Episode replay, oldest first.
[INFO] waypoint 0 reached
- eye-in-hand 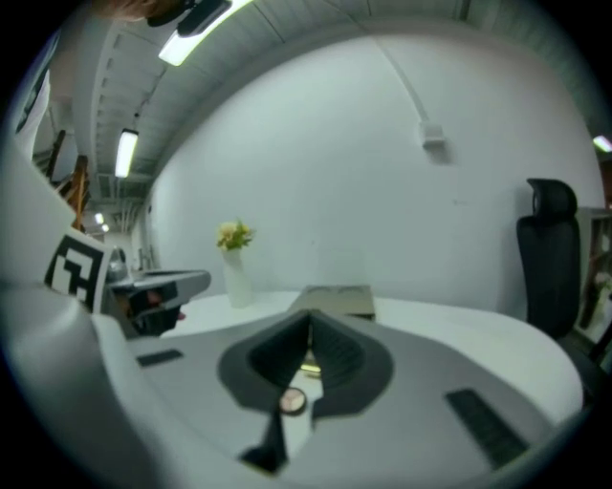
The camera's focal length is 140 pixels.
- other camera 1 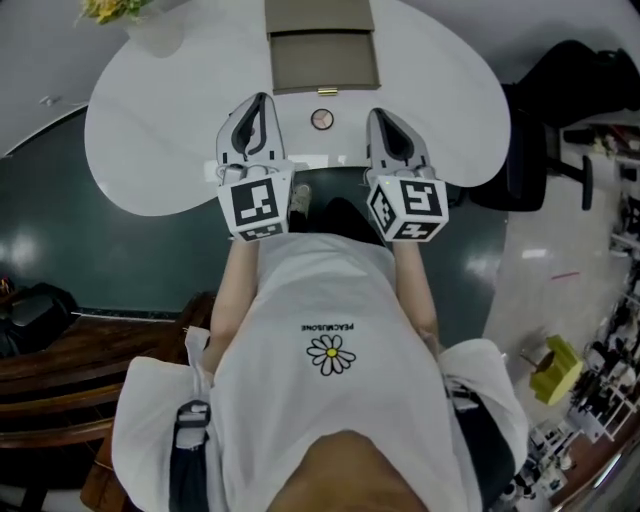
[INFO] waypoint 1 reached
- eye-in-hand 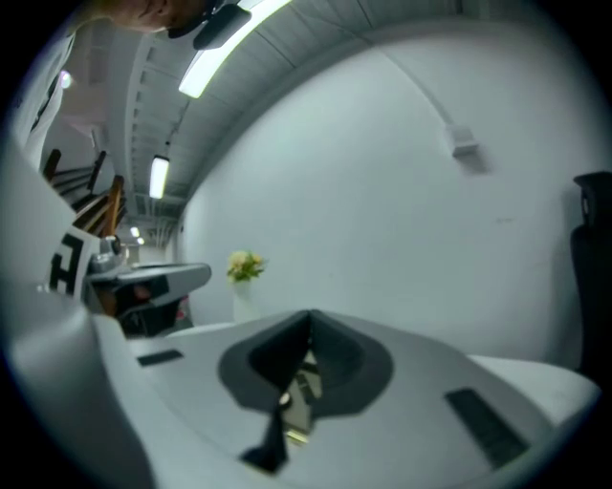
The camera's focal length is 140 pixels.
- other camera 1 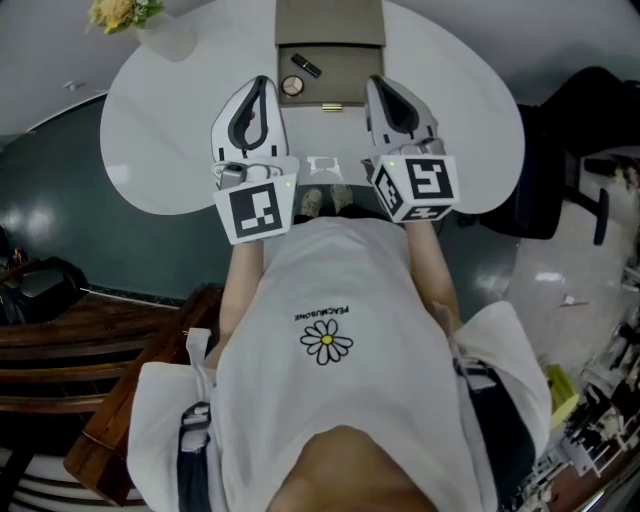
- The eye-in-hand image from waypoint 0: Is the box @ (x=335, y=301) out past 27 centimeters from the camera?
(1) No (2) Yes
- (2) Yes
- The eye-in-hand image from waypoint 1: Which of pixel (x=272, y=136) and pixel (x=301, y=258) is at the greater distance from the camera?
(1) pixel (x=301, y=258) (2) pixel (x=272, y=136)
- (2) pixel (x=272, y=136)
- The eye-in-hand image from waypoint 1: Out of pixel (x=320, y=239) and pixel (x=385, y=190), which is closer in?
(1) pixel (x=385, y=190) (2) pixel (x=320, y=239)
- (1) pixel (x=385, y=190)
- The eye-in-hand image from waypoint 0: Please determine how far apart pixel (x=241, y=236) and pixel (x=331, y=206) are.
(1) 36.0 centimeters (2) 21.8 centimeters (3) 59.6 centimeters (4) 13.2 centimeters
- (1) 36.0 centimeters
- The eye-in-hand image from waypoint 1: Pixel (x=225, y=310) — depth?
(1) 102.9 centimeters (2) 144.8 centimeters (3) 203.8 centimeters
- (1) 102.9 centimeters
